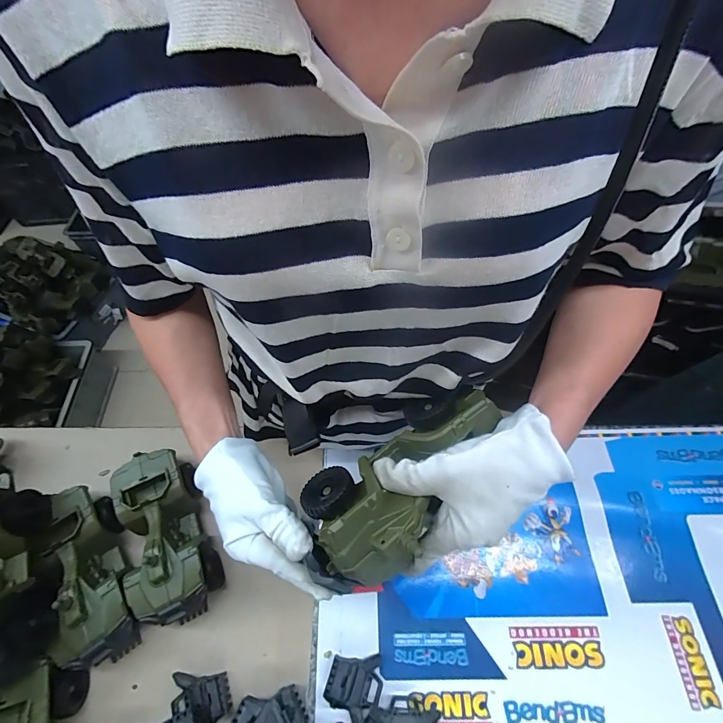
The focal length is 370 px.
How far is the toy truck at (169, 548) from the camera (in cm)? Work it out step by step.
Edge pixels: (152, 451), (180, 624)
Physical size ≈ 20.8 cm
Size in the image = √((180 − 152)² + (624 − 451)²) = 175 px
Distance from the camera = focal length × physical size ÷ size in the image = 370 × 20.8 ÷ 175 = 44.0 cm
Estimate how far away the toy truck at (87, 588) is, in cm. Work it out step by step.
Edge pixels: (84, 486), (90, 668)
Physical size ≈ 20.8 cm
Size in the image = √((90 − 84)² + (668 − 486)²) = 182 px
Distance from the camera = focal length × physical size ÷ size in the image = 370 × 20.8 ÷ 182 = 42.3 cm
